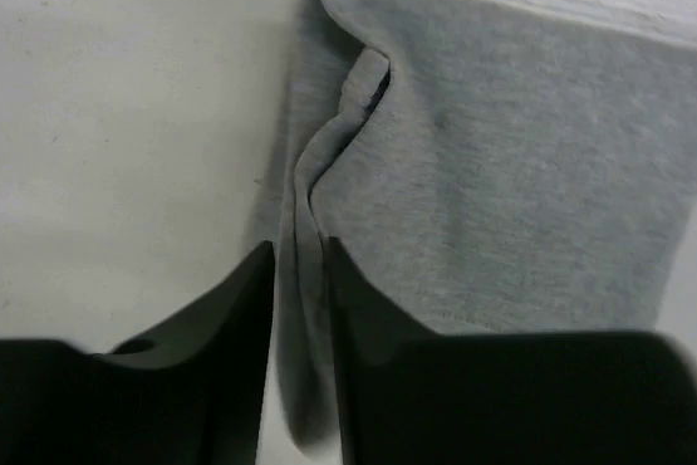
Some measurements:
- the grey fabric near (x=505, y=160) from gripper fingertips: 0.12 m
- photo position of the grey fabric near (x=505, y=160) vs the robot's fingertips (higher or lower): higher
